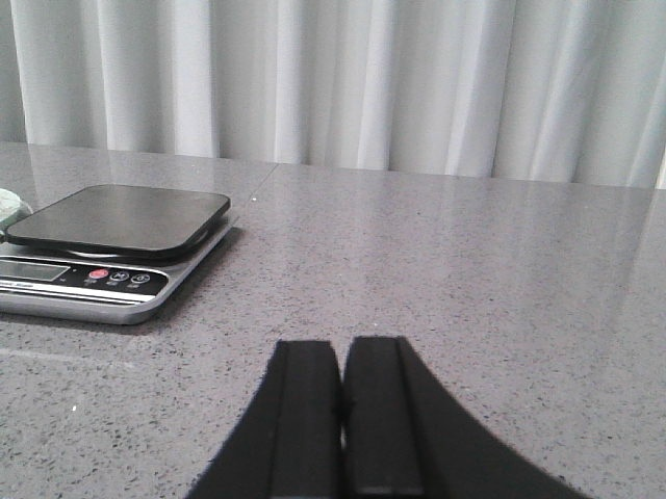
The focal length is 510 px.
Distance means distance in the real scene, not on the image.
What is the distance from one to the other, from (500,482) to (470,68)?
73.3 cm

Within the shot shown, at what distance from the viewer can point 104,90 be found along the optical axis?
30.55 inches

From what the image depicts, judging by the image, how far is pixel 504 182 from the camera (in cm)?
75.4

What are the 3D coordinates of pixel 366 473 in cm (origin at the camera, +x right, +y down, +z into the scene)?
(0.5, 3.3, 7.1)

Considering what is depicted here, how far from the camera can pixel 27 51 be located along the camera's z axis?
2.490 feet

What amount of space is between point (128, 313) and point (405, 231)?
299 millimetres

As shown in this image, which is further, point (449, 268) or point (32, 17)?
point (32, 17)

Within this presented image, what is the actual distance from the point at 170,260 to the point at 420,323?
0.182 m

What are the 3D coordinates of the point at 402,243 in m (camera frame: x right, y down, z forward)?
(0.069, 0.006, 0.491)

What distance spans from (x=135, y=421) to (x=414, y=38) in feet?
2.104

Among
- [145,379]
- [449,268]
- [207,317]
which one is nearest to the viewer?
[145,379]

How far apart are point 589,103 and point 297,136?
42.5 centimetres

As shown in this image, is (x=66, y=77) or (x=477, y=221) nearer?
(x=477, y=221)

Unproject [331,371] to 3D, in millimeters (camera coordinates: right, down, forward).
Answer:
(0, 25, 95)

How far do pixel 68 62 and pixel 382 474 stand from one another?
871mm

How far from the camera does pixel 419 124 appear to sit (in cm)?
76.9

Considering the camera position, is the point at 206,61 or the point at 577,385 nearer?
the point at 577,385

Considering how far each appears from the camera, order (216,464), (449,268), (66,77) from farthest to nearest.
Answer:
1. (66,77)
2. (449,268)
3. (216,464)

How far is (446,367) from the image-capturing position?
30.4 cm

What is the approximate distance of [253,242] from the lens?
47.1cm

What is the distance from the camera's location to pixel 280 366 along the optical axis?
0.098 metres

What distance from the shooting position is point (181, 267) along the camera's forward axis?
36.0cm

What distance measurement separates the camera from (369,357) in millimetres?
101
